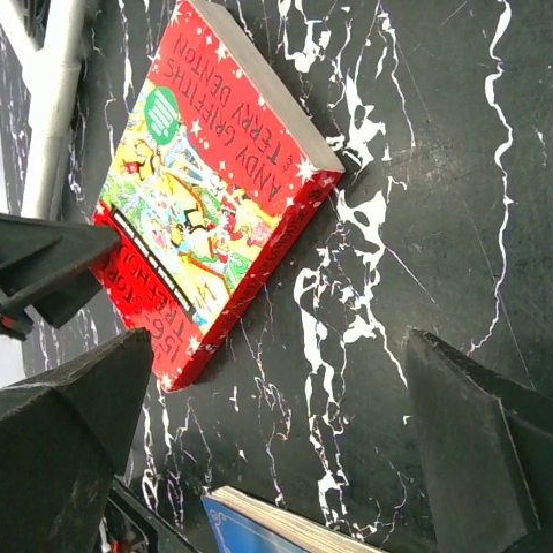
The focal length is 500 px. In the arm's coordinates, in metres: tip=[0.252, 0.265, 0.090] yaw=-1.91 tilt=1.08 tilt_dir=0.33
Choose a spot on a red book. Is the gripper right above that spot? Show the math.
Red book: at (226, 167)
Where the gripper would land: (423, 311)
Gap right in the picture ≈ -0.100 m
Gap up in the picture ≈ 0.063 m
Picture right, in the arm's axes = (cos(yaw), sin(yaw)) = (cos(-1.91), sin(-1.91)) = (-0.333, -0.943)
Picture up, in the arm's axes = (-sin(yaw), cos(yaw)) = (0.943, -0.333)
Move = gap right × picture right + gap up × picture up = -0.100 × (-0.333, -0.943) + 0.063 × (0.943, -0.333) = (0.093, 0.073) m
Target = tip + move = (0.252, 0.265) + (0.093, 0.073) = (0.345, 0.338) m
Length of the move = √(0.093² + 0.073²) = 0.118 m
Lined up (within 0.02 m)? 0.118 ≥ 0.02, so no
